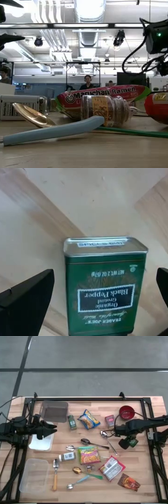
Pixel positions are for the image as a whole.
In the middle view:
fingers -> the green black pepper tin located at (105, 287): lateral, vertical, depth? 0.3 cm to the left; 0.6 cm down; 0.3 cm back.
